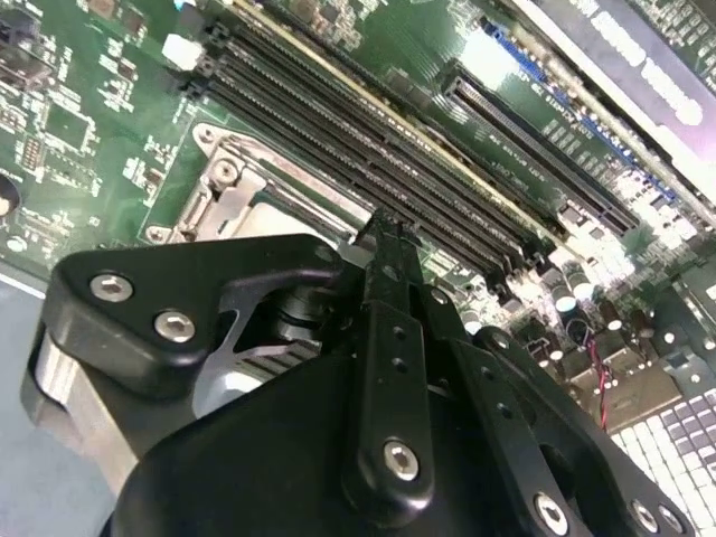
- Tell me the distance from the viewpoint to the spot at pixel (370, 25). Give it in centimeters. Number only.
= 13.7
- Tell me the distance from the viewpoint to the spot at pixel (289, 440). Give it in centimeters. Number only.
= 6.5
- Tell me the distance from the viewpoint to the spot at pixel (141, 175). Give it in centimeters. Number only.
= 17.6
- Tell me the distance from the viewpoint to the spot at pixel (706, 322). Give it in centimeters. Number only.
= 17.0
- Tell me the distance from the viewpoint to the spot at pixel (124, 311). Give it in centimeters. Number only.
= 6.8
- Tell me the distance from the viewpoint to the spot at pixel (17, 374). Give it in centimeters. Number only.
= 18.7
